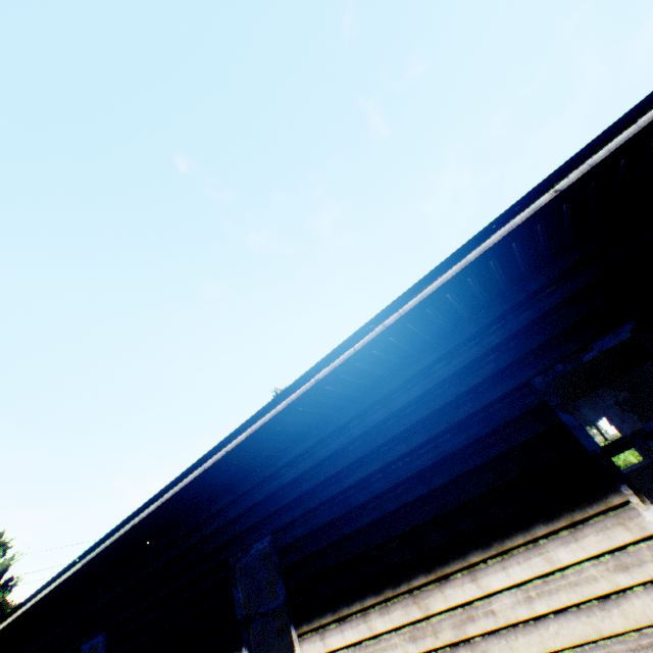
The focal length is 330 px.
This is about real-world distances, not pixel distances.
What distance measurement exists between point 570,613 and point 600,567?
455mm

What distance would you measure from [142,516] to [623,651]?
17.5 feet

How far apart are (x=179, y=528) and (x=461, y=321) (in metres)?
6.09

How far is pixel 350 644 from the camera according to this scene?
3637 millimetres

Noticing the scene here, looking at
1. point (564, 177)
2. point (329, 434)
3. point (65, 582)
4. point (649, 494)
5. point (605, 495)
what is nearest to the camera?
point (564, 177)

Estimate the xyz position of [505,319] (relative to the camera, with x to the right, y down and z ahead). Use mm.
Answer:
(1978, -73, 3607)

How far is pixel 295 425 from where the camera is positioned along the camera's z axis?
4438mm

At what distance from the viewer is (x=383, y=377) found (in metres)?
4.26

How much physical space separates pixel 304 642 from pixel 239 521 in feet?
5.86

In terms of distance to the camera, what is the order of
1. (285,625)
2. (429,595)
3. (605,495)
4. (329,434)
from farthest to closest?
1. (285,625)
2. (329,434)
3. (429,595)
4. (605,495)

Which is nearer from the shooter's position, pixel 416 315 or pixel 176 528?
pixel 416 315

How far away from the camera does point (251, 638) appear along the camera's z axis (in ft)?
14.8

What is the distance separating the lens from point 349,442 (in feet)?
14.3

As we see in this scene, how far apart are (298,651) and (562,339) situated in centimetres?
472

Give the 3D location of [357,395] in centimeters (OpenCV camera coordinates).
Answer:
(42, 93, 441)

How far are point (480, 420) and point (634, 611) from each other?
5.52 ft

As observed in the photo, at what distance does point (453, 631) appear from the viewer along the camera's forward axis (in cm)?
311

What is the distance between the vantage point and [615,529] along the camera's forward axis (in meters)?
2.66

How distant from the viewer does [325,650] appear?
3.78 metres

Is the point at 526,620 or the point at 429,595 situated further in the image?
the point at 429,595

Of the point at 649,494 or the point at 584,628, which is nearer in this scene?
the point at 584,628

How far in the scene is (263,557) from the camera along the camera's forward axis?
7547 mm

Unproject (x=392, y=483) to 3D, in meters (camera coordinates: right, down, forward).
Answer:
(0.78, 1.85, 3.86)
